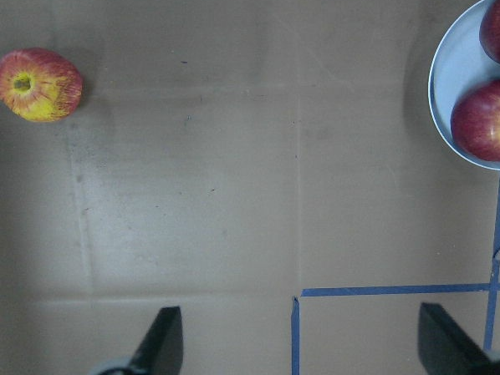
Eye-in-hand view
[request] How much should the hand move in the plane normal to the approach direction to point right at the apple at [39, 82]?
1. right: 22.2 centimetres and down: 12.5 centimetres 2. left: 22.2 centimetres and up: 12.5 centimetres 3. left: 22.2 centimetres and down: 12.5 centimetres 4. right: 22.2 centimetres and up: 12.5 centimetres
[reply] 2. left: 22.2 centimetres and up: 12.5 centimetres
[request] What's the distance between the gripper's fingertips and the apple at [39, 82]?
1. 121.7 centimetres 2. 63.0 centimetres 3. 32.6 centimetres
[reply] 3. 32.6 centimetres
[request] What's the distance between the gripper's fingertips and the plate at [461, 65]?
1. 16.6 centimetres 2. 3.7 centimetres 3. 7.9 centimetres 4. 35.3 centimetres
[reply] 4. 35.3 centimetres
